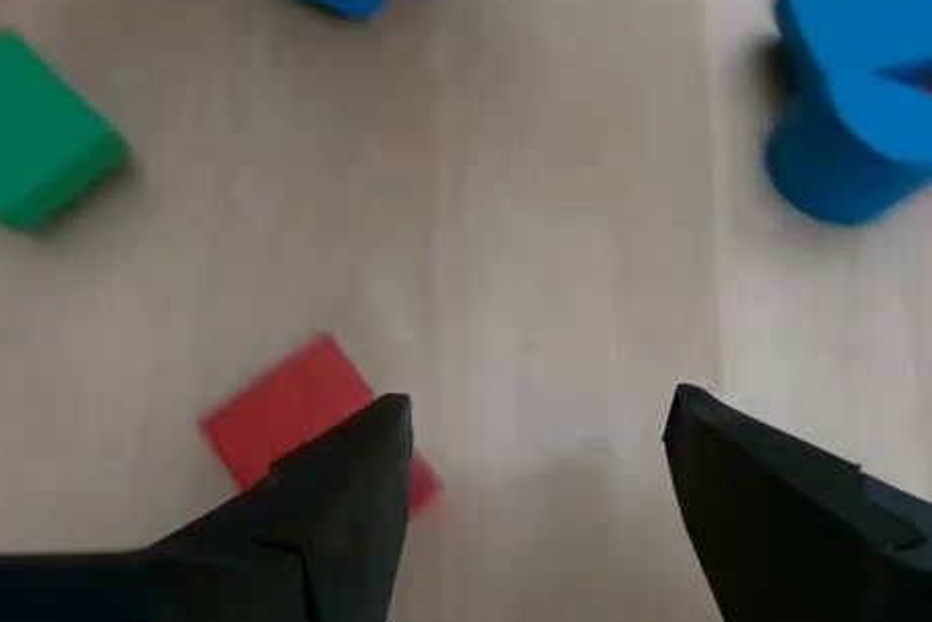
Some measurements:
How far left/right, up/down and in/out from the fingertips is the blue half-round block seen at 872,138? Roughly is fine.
Right 7 cm, then up 4 cm, then forward 5 cm
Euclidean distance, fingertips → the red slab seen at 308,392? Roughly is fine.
About 5 cm
